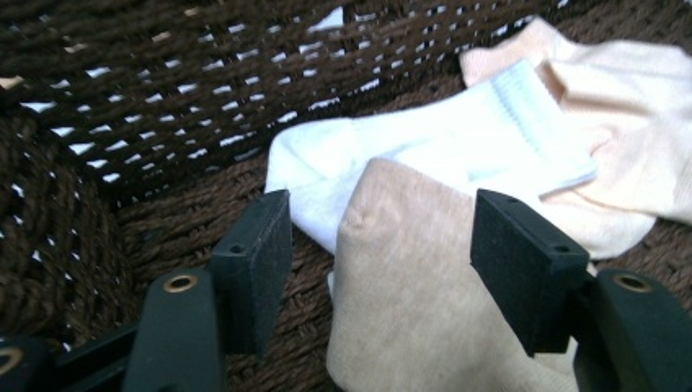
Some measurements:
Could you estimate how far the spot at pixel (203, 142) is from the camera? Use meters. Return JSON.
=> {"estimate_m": 0.174}
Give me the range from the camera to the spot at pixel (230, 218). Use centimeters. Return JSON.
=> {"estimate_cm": 17.1}
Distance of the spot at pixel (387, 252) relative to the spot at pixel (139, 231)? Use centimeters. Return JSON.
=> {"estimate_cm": 12.5}
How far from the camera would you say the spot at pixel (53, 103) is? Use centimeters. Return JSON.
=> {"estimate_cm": 12.8}
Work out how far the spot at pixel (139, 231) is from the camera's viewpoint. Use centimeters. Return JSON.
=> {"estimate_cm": 16.7}
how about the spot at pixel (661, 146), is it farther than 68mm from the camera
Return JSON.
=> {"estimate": true}
